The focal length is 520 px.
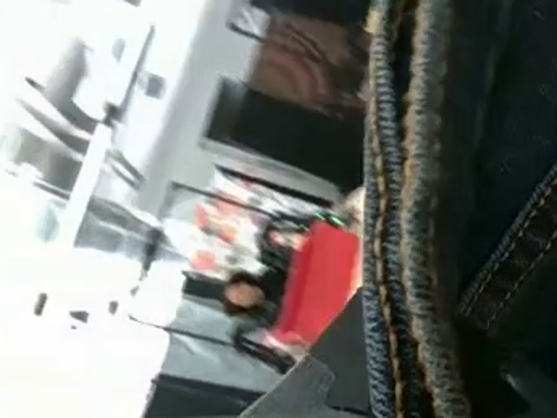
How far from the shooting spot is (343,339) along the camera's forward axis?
78 millimetres

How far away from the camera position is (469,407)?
6.0 cm

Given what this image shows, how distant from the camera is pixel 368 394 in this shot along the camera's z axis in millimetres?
63

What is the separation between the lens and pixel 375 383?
66mm
